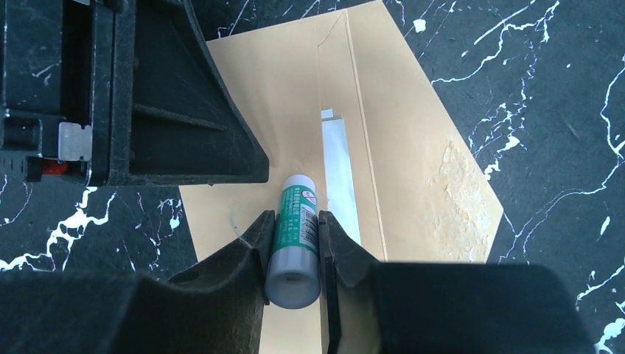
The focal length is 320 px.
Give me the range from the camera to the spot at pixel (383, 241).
Around 17.9 centimetres.
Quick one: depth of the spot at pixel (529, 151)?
Around 16.4 centimetres.
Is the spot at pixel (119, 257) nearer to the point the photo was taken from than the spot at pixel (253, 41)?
Nope.
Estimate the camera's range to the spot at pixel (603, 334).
Around 17.8 centimetres.
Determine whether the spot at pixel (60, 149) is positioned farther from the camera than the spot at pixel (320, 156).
Nope.
